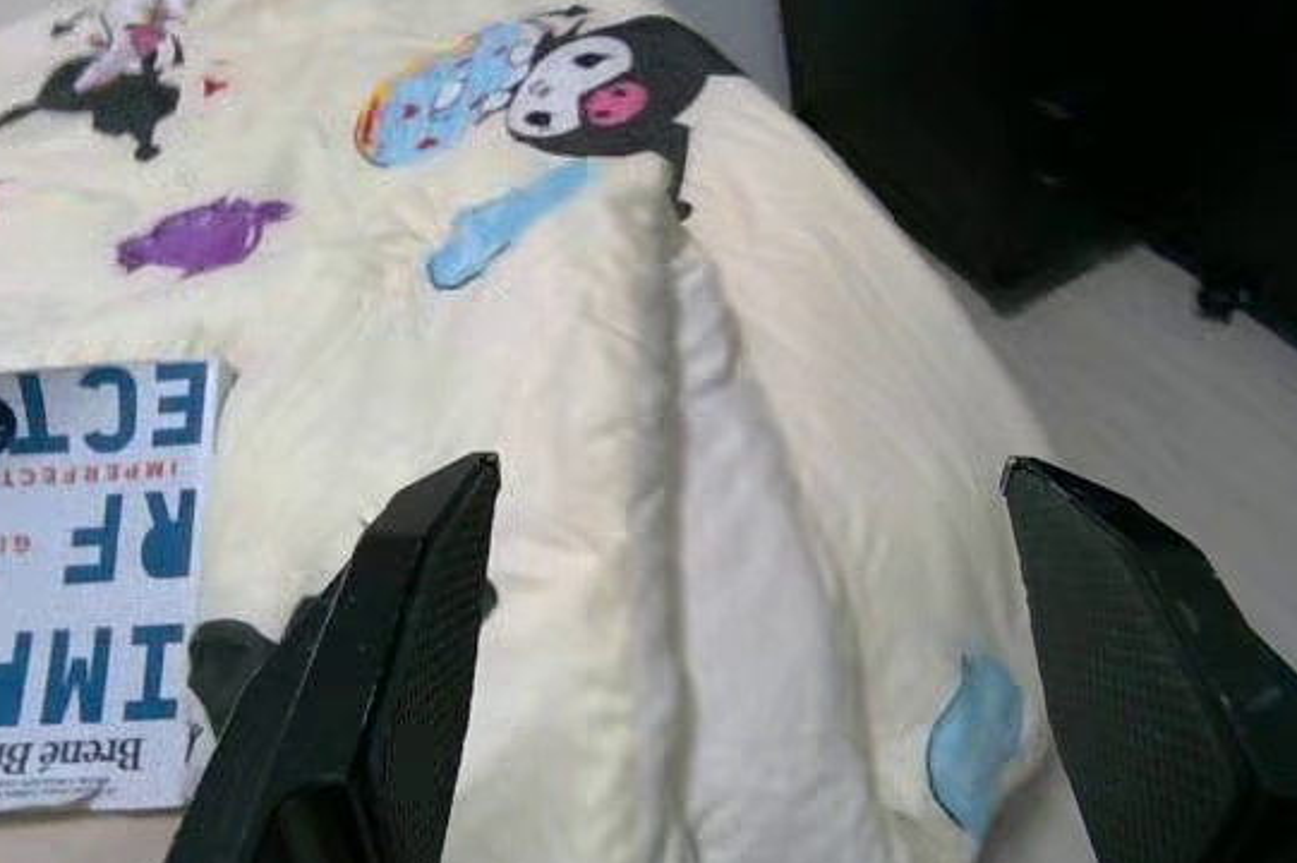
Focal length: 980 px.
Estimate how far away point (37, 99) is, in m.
0.803
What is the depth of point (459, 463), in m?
0.107
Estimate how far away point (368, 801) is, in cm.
6.9
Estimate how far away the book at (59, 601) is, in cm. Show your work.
Physical span ≈ 18.9 cm
Endpoints: (59, 370), (59, 806)
Apparent span = 806 - 370 = 436 px
Distance from the camera = focal length · physical span / apparent span = 980 · 18.9 / 436 = 42.5 cm
